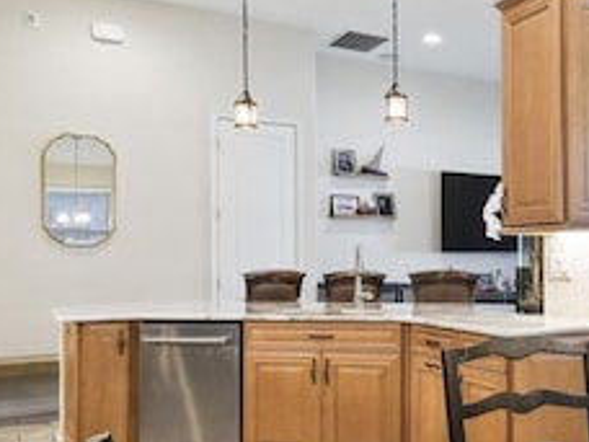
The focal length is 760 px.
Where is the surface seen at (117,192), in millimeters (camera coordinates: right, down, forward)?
(-1355, -213, 6801)

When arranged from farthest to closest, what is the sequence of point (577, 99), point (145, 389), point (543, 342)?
point (145, 389) > point (577, 99) > point (543, 342)

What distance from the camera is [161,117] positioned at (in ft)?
22.8

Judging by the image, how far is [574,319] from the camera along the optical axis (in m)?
3.64

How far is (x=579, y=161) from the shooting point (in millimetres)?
3371

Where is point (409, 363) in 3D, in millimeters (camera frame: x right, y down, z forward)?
(630, 769, 4042)

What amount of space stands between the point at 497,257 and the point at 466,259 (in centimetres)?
43

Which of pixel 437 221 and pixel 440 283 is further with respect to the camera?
pixel 437 221

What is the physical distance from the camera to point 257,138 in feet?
23.7

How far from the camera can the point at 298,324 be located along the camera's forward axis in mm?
4337

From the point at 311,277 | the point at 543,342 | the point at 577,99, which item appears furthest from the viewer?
the point at 311,277

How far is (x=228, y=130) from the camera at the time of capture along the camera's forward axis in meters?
7.12

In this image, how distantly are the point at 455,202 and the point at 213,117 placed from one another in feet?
9.47

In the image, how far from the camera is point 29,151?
21.7ft

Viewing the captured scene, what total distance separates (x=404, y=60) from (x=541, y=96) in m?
4.86

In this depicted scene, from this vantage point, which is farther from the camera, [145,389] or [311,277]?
[311,277]

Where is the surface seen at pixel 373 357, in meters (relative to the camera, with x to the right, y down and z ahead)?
(0.44, 0.75, 4.12)

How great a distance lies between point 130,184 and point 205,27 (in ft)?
5.05

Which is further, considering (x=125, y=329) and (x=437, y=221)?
(x=437, y=221)

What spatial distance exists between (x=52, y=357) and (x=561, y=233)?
4180 mm

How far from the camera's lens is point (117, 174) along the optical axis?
6.81m

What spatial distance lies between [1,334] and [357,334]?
3.34 m

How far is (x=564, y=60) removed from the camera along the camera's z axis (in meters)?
3.40
